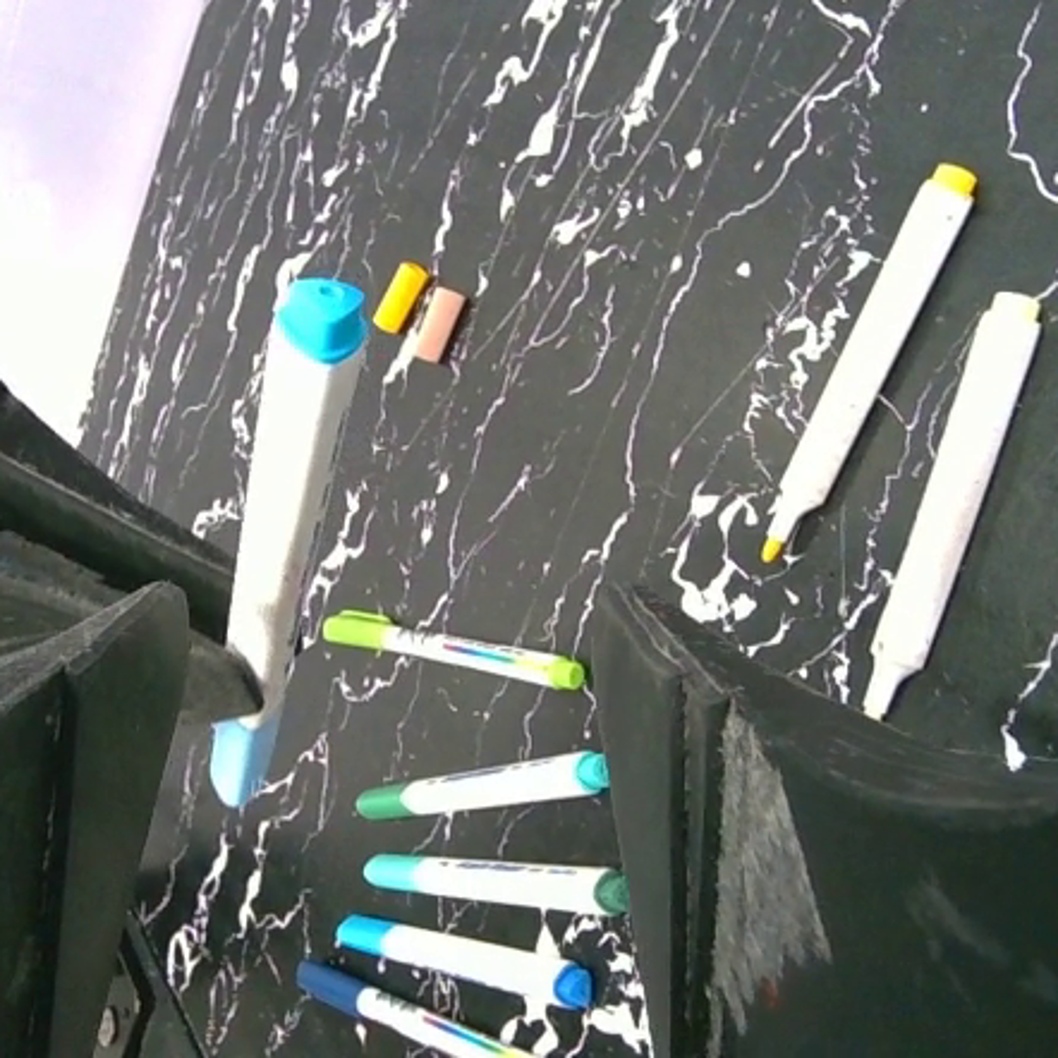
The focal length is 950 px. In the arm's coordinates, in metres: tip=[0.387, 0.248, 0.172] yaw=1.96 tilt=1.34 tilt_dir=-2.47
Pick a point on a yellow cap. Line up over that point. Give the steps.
Yellow cap: at (408, 281)
Where the gripper would land: (851, 676)
Error right in the image: about -0.163 m
Error up in the image: about 0.187 m
Image right, in the arm's axes = (cos(yaw), sin(yaw)) = (cos(1.96), sin(1.96)) = (-0.379, 0.925)
Image up, in the arm's axes = (-sin(yaw), cos(yaw)) = (-0.925, -0.379)
Move = error right * image right + error up * image up = -0.163 * (-0.379, 0.925) + 0.187 * (-0.925, -0.379) = (-0.111, -0.222) m
Target = tip + move = (0.387, 0.248) + (-0.111, -0.222) = (0.276, 0.026) m
Distance to move = sqrt((-0.111)^2 + (-0.222)^2) = 0.248 m
Lined up already (within 0.02 m)? 0.248 >= 0.02, so no
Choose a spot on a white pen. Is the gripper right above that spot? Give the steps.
White pen: at (934, 219)
Where the gripper would land: (851, 676)
Error right in the image: about 0.046 m
Error up in the image: about 0.109 m
Image right, in the arm's axes = (cos(yaw), sin(yaw)) = (cos(1.96), sin(1.96)) = (-0.379, 0.925)
Image up, in the arm's axes = (-sin(yaw), cos(yaw)) = (-0.925, -0.379)
Move = error right * image right + error up * image up = 0.046 * (-0.379, 0.925) + 0.109 * (-0.925, -0.379) = (-0.118, 0.001) m
Target = tip + move = (0.387, 0.248) + (-0.118, 0.001) = (0.269, 0.249) m
Distance to move = sqrt((-0.118)^2 + 0.001^2) = 0.118 m
Lined up (within 0.02 m)? 0.118 >= 0.02, so no
